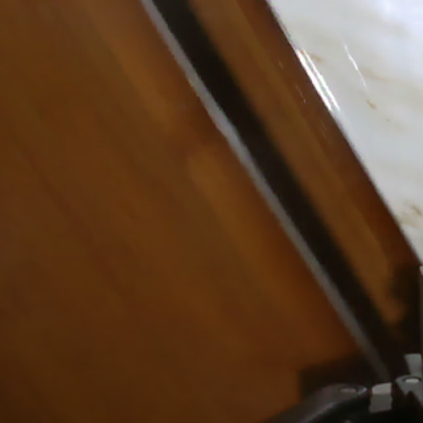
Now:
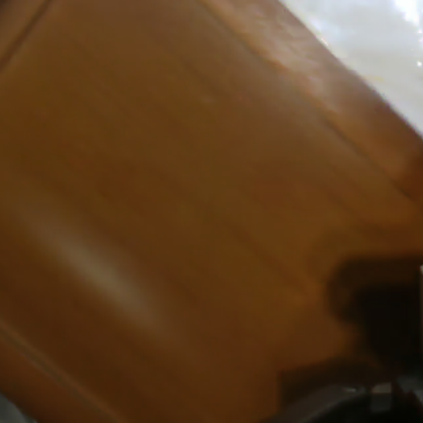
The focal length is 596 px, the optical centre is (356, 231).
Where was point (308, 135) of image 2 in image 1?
[101, 70]
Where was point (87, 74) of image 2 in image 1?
out of view
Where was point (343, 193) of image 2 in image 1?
[122, 134]
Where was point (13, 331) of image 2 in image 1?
out of view
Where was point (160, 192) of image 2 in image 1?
out of view
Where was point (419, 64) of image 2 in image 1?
[359, 55]
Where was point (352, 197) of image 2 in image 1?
[129, 140]
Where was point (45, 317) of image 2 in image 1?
out of view
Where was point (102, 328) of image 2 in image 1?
out of view
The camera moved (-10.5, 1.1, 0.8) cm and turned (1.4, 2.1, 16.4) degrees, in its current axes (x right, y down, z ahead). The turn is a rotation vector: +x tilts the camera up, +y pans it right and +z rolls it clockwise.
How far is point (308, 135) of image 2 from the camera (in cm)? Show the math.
Same point in image 1: (101, 70)
Lens distortion: small
With the camera's turn undone = (101, 70) rotated by (-1.4, -2.1, -16.4) degrees = (43, 165)
Parallax in x = 43 − 308 = -265 px
Pixels from centre = 43 − 356 = -313 px
Depth = (focal length × move right − pixels from centre × move ahead) / parallax = (596 × (-10.5) − (-313) × 0.8) / (-265) = (-6258 − (-250.4)) / (-265) = -6007.6 / (-265) = 22.7 cm
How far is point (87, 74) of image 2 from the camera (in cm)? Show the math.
Same point in image 1: out of view, so can't triangulate
Estimated depth ≈ 22.8 cm
